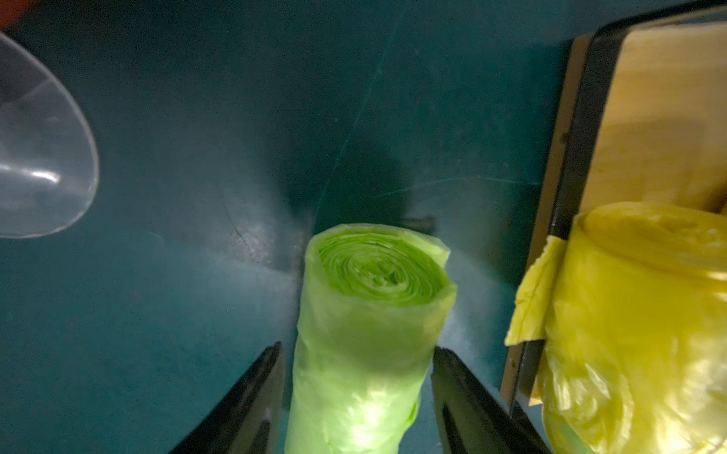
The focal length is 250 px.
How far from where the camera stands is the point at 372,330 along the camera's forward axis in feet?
0.249

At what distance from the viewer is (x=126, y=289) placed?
0.367 ft

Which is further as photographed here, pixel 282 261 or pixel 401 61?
pixel 282 261

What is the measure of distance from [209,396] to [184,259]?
8.4cm

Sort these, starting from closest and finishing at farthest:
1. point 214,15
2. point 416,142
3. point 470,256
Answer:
point 214,15, point 416,142, point 470,256

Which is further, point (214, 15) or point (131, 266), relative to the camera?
point (131, 266)

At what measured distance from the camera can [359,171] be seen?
105mm

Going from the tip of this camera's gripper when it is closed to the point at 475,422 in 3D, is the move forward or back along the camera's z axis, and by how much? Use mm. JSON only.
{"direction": "back", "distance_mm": 32}

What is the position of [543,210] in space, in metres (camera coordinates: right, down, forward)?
(0.086, -0.004, 0.118)

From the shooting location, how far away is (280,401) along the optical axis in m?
0.089

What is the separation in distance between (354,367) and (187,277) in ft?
0.276

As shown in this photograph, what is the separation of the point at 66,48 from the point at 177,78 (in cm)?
3.1

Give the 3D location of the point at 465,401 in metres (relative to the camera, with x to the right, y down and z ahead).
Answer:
(0.028, 0.046, 0.068)

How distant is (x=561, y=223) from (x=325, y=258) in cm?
9.9

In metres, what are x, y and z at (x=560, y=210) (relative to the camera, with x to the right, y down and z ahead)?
(0.084, -0.003, 0.106)

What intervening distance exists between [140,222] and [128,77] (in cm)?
5.0

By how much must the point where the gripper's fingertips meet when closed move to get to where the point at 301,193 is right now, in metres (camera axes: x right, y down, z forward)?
(-0.024, -0.060, 0.010)

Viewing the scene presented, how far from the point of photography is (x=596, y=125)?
0.096 meters

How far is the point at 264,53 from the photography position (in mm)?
86

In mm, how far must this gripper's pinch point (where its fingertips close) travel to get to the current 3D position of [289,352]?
58

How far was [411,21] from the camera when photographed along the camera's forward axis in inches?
3.45

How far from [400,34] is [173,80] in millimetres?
79

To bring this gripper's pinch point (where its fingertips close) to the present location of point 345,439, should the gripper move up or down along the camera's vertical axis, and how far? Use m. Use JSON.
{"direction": "down", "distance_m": 0.022}

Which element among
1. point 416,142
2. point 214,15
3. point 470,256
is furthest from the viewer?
point 470,256

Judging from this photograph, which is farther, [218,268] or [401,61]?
[218,268]

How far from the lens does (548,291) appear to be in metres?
0.110

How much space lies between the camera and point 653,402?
0.270 feet
